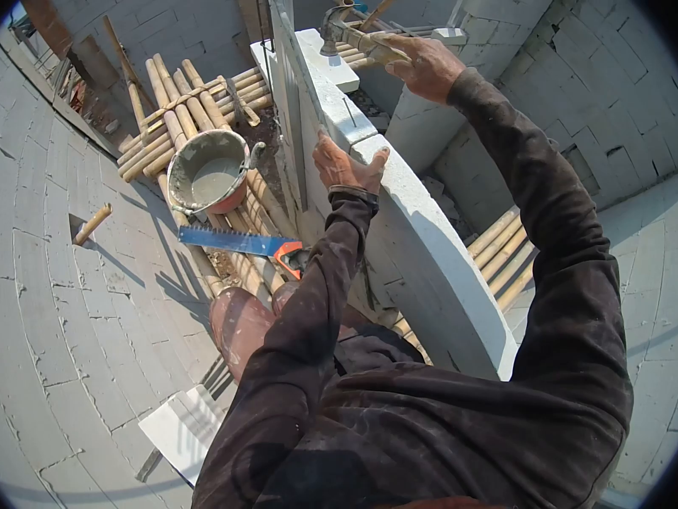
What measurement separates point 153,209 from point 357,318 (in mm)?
2278

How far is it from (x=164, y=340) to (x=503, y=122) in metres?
1.65

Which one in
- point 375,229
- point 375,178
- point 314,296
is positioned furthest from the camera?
point 375,229

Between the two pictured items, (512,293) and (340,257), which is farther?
(512,293)

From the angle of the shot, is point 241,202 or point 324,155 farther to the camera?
point 241,202

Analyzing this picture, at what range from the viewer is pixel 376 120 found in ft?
10.02

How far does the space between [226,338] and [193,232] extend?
0.49m

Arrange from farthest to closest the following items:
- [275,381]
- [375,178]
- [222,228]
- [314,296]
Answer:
[222,228] → [375,178] → [314,296] → [275,381]

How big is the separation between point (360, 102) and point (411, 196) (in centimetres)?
301.6

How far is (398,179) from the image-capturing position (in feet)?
1.56

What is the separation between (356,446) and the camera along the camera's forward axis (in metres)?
0.21

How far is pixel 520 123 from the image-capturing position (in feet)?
0.72

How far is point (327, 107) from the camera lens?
493mm

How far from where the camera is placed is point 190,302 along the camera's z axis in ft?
5.85

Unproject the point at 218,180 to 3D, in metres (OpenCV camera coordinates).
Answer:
(-0.420, -0.262, 0.819)

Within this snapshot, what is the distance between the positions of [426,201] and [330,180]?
7.28 inches

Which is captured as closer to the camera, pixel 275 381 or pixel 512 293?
pixel 275 381

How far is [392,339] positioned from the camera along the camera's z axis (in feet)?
1.86

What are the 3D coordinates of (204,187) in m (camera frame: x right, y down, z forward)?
(-0.469, -0.236, 0.806)

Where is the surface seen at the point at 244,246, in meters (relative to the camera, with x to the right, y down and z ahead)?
(-0.322, -0.027, 0.854)

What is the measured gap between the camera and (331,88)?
50.7 cm

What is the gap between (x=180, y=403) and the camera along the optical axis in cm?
64.1

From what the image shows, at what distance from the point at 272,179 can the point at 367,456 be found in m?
2.80
